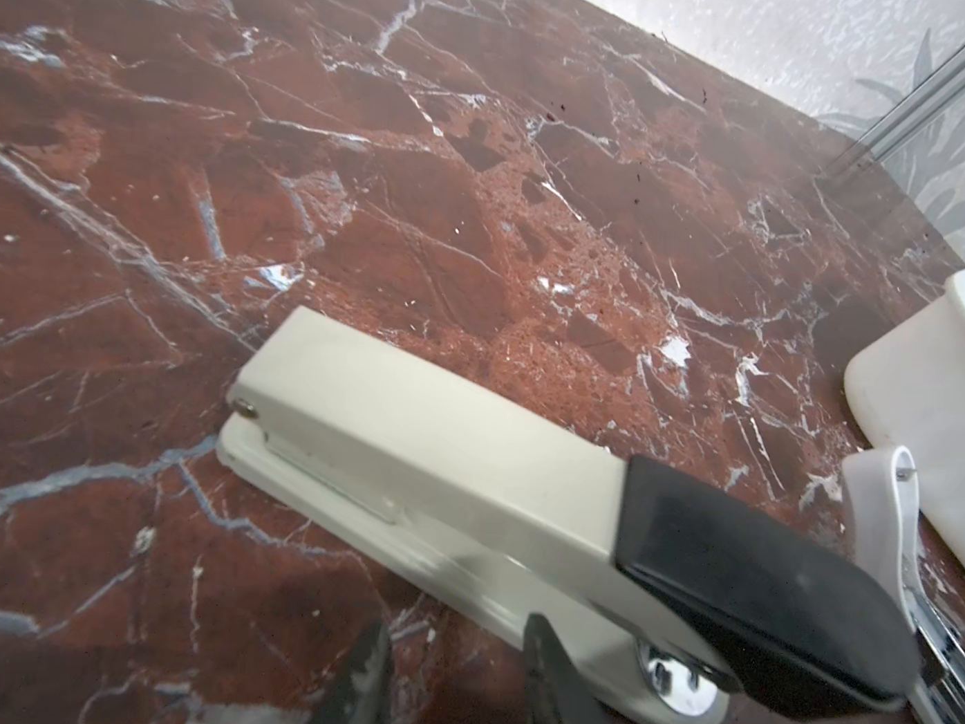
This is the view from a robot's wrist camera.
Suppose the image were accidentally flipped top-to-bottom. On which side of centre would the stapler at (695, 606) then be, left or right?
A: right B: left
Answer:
A
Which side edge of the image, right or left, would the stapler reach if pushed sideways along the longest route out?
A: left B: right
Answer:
A
